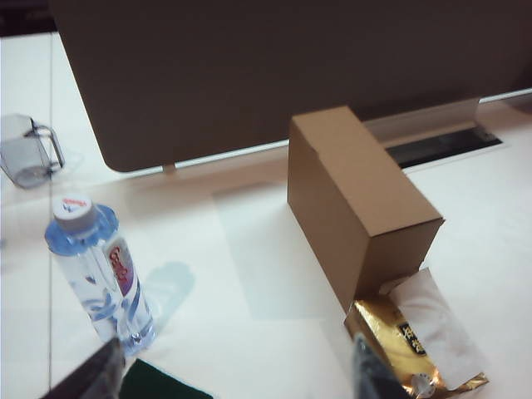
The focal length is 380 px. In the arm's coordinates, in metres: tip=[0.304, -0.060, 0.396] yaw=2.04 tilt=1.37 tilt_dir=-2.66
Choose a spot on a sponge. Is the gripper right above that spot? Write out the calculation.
Sponge: pixel (162, 384)
Where the gripper would land: below the image
Offset right in the image: about -0.121 m
Offset up in the image: about 0.137 m
Image right, in the arm's axes = (cos(yaw), sin(yaw)) = (cos(2.04), sin(2.04)) = (-0.452, 0.892)
Image up, in the arm's axes = (-sin(yaw), cos(yaw)) = (-0.892, -0.452)
Move = offset right * image right + offset up * image up = -0.121 * (-0.452, 0.892) + 0.137 * (-0.892, -0.452) = (-0.068, -0.170) m
Goal = tip + move = (0.304, -0.060) + (-0.068, -0.170) = (0.236, -0.230) m
Distance to move = sqrt((-0.068)^2 + (-0.170)^2) = 0.183 m
Lined up (within 0.02 m)? 0.183 >= 0.02, so no
